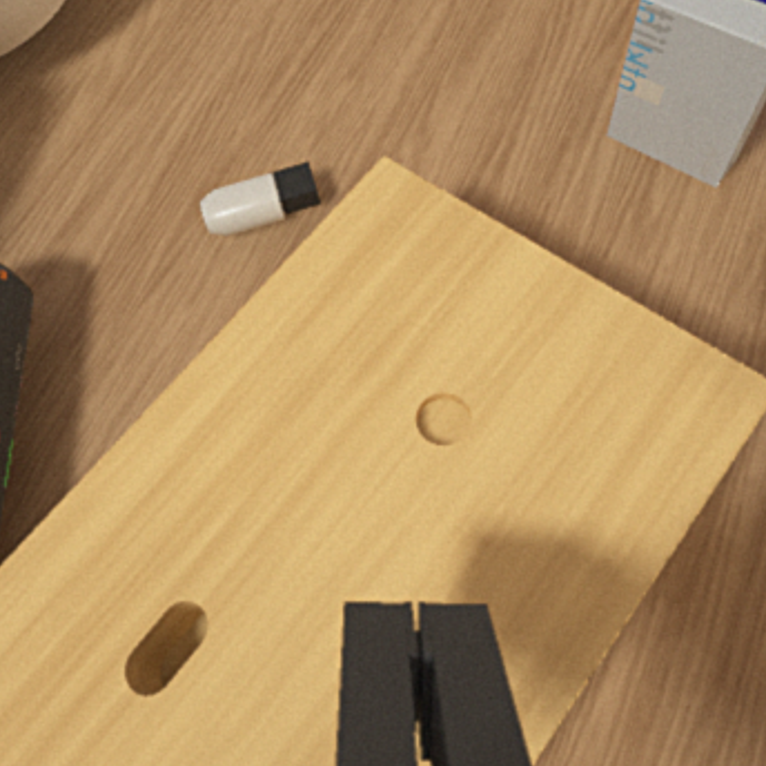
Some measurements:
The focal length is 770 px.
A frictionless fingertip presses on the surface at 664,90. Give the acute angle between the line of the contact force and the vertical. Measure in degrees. 90°
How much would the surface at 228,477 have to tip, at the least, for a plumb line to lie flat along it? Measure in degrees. 90°
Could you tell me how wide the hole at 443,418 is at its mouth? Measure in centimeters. 1.5 cm
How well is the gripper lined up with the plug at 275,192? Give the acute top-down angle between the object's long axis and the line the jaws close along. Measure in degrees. 16°
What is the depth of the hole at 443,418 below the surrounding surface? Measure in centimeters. 0.5 cm
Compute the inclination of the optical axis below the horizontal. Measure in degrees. 68°
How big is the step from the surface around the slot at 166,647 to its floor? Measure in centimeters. 2.4 cm
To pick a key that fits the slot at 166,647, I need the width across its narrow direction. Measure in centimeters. 1.2 cm
